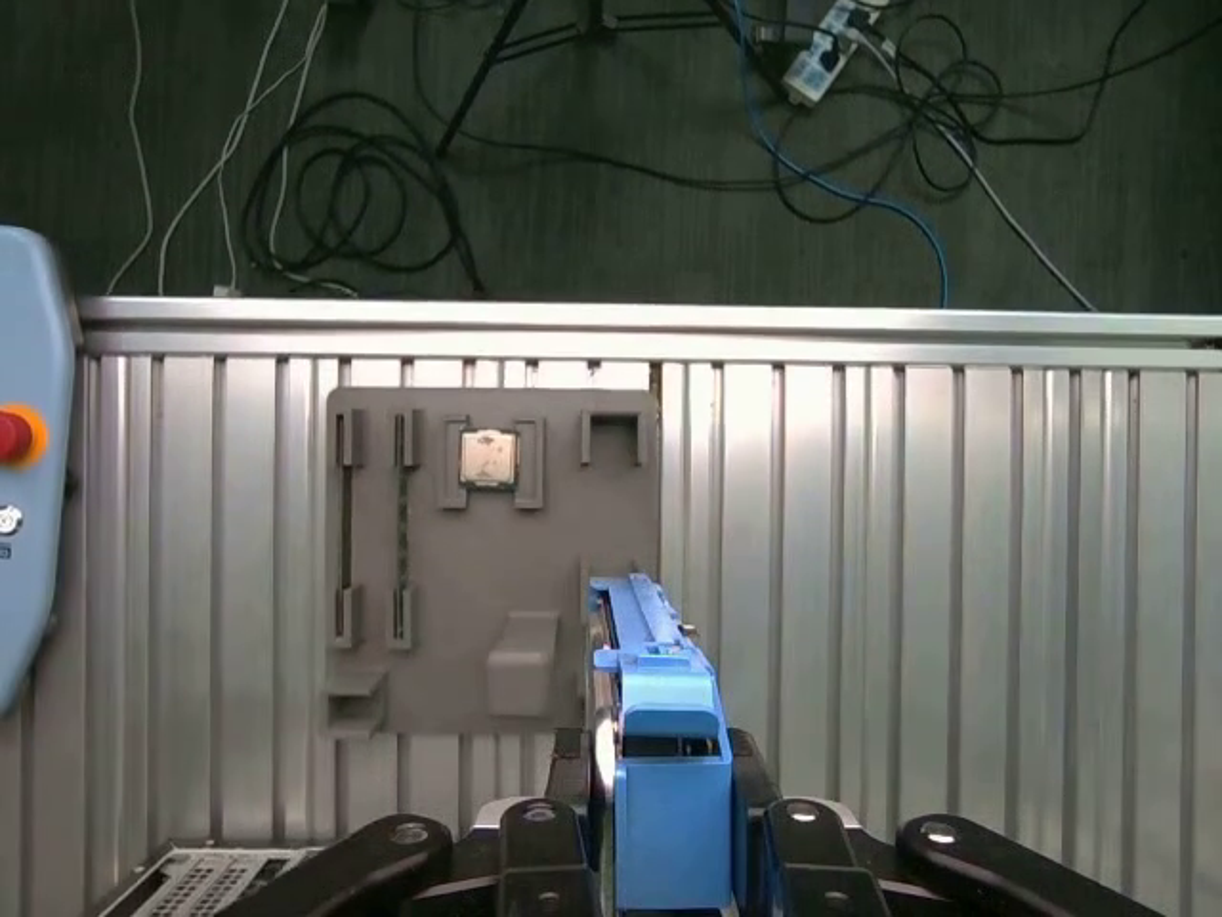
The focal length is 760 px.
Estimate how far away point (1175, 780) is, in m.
0.499
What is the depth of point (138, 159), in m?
1.334
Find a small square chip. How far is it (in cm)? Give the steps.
Location: (489, 459)
Opposite edges: (487, 488), (490, 429)
Apparent span = sqrt((490 - 487)^2 + (488 - 429)^2) = 59 px
Actual span: about 3.6 cm
Distance = focal length * actual span / apparent span = 760 * 3.6 / 59 = 46.4 cm
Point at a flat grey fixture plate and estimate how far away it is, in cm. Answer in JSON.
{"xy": [430, 574], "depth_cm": 47.6}
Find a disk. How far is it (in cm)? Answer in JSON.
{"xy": [659, 736], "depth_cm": 14.0}
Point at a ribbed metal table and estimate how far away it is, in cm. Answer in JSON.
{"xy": [953, 574], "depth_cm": 49.4}
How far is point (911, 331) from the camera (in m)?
0.493
